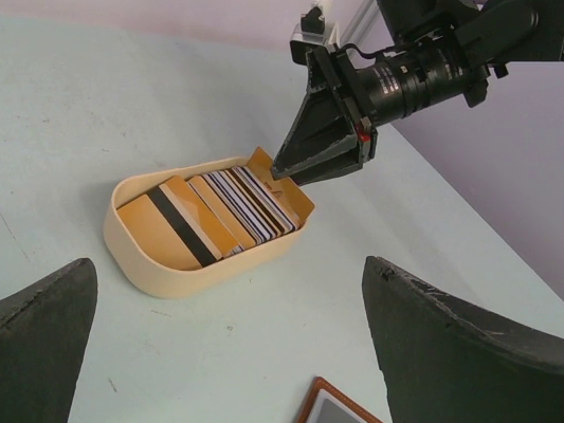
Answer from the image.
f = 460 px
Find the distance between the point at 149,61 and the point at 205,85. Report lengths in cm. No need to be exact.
Just about 8 cm.
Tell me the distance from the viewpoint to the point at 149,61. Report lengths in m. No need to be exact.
0.58 m or so.
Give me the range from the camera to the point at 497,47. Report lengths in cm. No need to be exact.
It's about 36 cm away.
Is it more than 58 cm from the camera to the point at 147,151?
no
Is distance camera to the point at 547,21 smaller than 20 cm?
no
